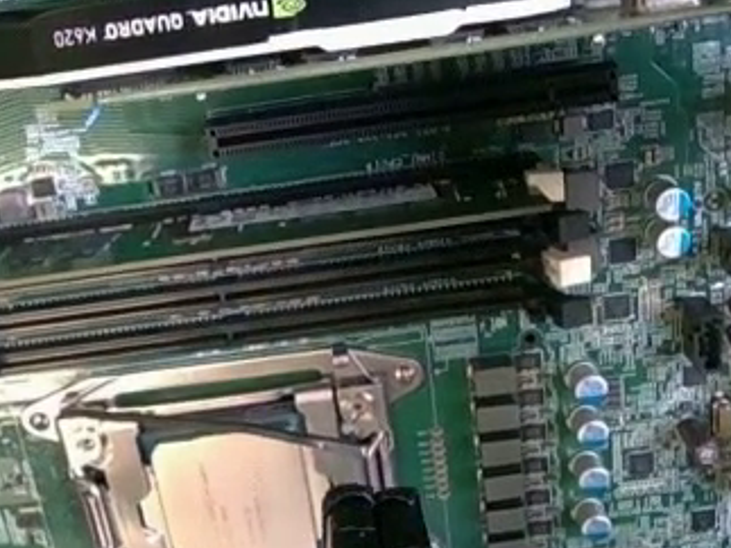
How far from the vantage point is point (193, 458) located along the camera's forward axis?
0.742 feet

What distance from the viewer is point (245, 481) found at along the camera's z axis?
229 mm

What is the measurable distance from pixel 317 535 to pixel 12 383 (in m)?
0.088

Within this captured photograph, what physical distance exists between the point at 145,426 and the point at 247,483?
0.098 feet

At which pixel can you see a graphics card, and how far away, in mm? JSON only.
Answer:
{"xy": [259, 23], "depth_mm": 127}

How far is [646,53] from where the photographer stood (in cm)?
20.3

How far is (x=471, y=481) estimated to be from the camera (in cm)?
24.2

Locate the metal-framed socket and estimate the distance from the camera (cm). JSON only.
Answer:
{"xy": [96, 476], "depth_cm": 23.2}

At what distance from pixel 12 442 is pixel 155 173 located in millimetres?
85

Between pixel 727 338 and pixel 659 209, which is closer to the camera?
pixel 659 209

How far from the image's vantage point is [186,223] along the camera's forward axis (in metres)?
0.199

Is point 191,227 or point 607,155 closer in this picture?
point 191,227

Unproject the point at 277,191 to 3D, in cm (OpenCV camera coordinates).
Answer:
(-2.1, -1.9, 20.7)

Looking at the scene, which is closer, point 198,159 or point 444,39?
point 444,39

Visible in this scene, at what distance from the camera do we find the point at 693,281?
22.5 centimetres

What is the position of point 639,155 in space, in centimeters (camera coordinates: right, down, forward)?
(6.4, -2.8, 21.2)

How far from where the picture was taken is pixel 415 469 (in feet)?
0.788

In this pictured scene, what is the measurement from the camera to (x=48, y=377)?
224mm

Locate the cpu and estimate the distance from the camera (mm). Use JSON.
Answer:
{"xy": [225, 503], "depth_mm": 231}
